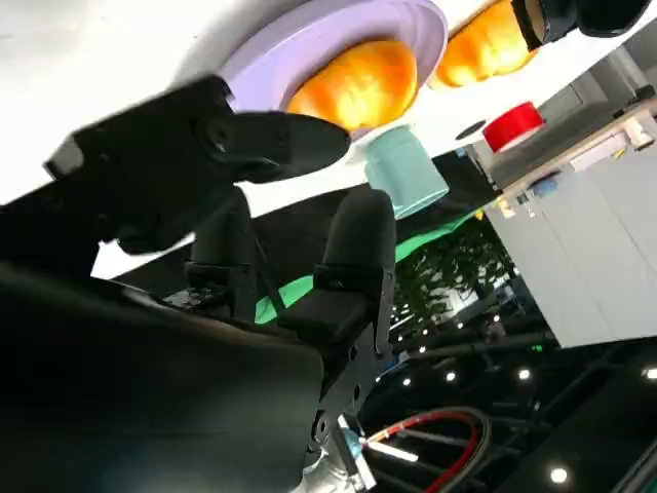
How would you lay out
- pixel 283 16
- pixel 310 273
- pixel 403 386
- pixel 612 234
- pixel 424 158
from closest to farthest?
pixel 283 16 → pixel 424 158 → pixel 310 273 → pixel 612 234 → pixel 403 386

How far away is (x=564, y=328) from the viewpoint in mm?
2722

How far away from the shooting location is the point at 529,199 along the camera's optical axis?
2.296m

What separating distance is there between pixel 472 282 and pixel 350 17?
471.6 cm

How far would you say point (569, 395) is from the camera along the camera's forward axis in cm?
356.9

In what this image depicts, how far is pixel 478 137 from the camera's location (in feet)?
2.534

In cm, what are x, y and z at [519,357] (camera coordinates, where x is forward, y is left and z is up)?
(441.8, -211.0, -119.4)

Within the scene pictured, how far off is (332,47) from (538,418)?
4295mm

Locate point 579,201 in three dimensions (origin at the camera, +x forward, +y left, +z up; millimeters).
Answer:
(2124, -1334, 257)

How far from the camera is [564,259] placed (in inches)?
94.65

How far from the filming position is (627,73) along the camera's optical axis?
1.519 metres

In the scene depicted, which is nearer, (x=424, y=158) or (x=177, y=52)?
(x=177, y=52)

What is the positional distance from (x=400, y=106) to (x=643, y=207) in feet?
7.241

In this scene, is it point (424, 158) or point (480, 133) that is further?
point (480, 133)

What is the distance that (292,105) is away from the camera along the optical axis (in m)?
0.295

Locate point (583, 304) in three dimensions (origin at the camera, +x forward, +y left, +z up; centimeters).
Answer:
(249.7, -159.4, -34.2)

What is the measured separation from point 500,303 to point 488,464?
1.708 meters

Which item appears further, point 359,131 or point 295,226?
point 295,226

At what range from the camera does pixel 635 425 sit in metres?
2.864

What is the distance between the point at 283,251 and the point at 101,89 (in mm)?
741

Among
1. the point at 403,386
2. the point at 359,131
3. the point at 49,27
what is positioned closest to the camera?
the point at 49,27

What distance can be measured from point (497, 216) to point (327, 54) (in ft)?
8.468

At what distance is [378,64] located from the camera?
0.870 ft
